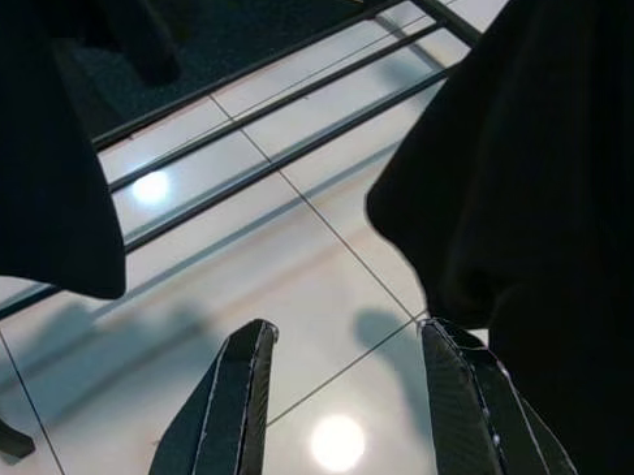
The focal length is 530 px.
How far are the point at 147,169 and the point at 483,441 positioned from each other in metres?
0.982

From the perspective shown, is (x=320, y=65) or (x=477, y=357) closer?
(x=477, y=357)

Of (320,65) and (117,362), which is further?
(320,65)

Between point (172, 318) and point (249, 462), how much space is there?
0.823 metres

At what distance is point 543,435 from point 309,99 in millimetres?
1071

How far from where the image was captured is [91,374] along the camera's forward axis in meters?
0.819

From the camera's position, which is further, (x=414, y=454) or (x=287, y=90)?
(x=287, y=90)

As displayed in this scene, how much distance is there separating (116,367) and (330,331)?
1.129 ft

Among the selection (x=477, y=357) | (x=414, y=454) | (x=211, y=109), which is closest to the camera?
(x=477, y=357)

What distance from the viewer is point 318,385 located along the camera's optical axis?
801 mm

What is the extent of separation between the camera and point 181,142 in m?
1.032

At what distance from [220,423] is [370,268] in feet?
2.687

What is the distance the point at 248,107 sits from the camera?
1.079 meters

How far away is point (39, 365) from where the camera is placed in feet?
2.718

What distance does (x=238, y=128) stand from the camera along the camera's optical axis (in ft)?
3.389

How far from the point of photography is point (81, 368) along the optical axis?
823mm

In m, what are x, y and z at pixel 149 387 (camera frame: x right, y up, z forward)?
(-0.262, -0.234, 0.807)

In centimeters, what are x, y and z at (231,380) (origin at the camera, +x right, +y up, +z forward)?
(-1.4, -2.3, 8.3)

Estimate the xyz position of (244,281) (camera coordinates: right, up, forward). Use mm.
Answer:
(-123, -75, 885)

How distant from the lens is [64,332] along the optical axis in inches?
33.55

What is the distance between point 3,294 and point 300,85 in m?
0.686

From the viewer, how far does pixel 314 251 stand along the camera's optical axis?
0.906 m

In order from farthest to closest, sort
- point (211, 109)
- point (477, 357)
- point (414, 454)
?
point (211, 109), point (414, 454), point (477, 357)
